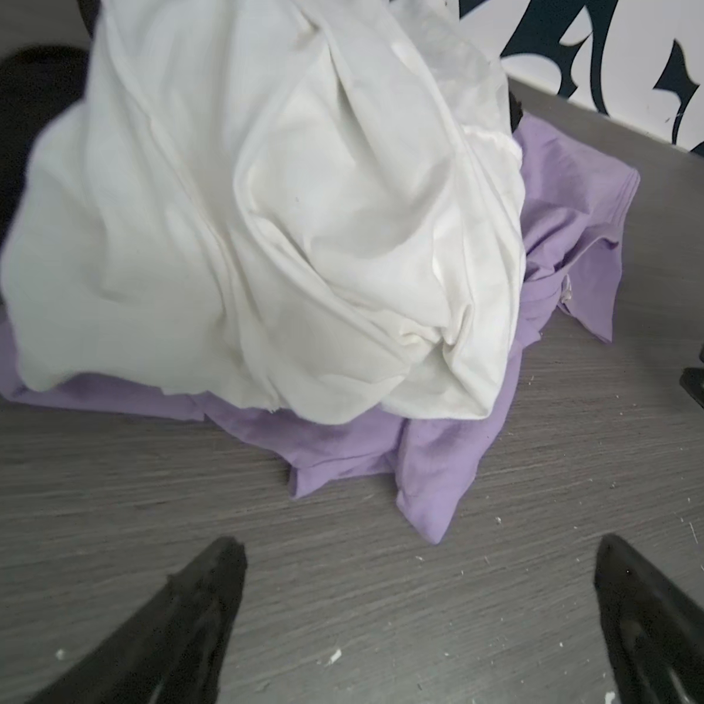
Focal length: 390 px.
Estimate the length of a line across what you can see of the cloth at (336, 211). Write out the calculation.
Real size ≈ 27.6 cm
Opposite edges: (17, 211), (520, 211)
Size in the image = 520 - 17 = 503 px
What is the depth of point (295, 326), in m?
0.18
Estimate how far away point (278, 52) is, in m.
0.16
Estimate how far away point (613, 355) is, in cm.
36.7
